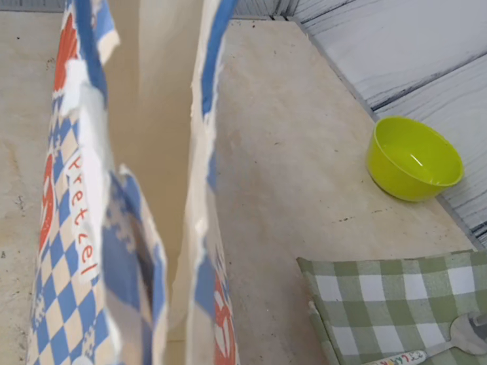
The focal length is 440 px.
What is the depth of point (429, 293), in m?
0.425
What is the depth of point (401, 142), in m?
0.546
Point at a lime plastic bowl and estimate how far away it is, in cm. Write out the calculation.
Position in the image: (407, 143)
Opposite edges: (369, 148), (462, 175)
Apparent size = √((462 − 369)² + (175 − 148)²) = 97 px
True size ≈ 10.9 cm
Distance from the camera = focal length × true size ÷ apparent size = 440 × 10.9 ÷ 97 = 49.4 cm
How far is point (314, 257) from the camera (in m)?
0.438
